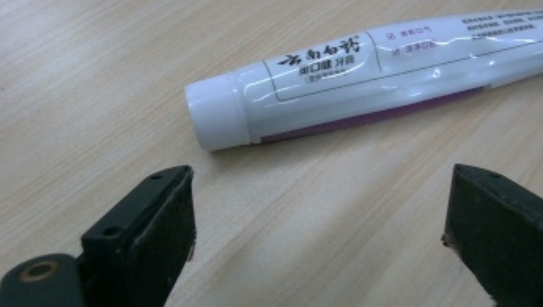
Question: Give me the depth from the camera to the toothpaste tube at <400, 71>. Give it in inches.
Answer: Around 5.3 in

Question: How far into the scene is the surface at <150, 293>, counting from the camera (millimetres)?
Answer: Around 72 mm

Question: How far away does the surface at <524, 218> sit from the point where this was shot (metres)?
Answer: Around 0.063 m

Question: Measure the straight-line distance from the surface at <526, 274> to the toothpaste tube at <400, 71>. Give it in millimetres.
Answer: Around 91 mm

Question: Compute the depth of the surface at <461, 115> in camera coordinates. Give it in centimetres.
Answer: Around 14.7 cm

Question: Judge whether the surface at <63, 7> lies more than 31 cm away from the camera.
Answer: No

